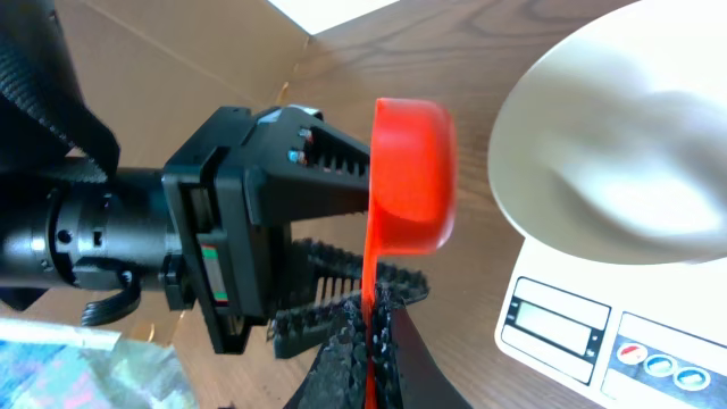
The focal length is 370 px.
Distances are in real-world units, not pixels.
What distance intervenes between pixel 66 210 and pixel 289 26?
85.2cm

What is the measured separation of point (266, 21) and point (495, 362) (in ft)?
2.778

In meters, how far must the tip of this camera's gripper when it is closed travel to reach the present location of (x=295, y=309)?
0.085

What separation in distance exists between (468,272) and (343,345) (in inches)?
11.79

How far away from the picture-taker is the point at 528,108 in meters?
0.272

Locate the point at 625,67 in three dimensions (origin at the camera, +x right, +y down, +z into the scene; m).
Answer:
(0.181, -0.092, 0.249)

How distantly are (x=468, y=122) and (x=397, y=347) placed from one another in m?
0.396

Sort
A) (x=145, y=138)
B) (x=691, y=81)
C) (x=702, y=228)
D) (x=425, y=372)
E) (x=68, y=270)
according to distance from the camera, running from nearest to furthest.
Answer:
(x=425, y=372), (x=68, y=270), (x=702, y=228), (x=691, y=81), (x=145, y=138)

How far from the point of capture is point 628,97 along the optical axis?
0.259 m

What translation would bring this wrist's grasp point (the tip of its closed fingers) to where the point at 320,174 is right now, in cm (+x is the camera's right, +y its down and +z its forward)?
(-1.3, -4.5, 3.4)

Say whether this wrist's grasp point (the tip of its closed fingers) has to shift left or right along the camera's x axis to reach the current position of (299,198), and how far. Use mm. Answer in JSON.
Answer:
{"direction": "left", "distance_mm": 20}

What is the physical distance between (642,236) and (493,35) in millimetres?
320

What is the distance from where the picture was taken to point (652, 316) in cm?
22.6

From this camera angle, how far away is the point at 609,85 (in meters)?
0.262

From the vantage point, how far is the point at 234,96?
0.846 m

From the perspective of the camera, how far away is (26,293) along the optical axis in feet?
0.570

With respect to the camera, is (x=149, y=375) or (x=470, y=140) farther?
(x=149, y=375)

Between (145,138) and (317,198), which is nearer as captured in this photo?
(317,198)

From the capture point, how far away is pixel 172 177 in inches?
4.68

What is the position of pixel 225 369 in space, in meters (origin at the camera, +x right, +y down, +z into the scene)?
(-0.226, 0.280, 0.615)

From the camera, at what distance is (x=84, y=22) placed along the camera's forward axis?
2.203ft

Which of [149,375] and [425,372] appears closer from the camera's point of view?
[425,372]

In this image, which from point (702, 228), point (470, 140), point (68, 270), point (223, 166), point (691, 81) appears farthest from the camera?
point (470, 140)

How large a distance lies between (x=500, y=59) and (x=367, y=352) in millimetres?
437

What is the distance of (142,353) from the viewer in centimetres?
82.6

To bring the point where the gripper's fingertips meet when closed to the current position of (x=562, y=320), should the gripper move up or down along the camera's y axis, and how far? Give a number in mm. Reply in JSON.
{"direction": "down", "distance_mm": 50}

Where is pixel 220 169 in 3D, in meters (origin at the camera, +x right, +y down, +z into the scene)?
(-0.045, -0.011, 0.120)
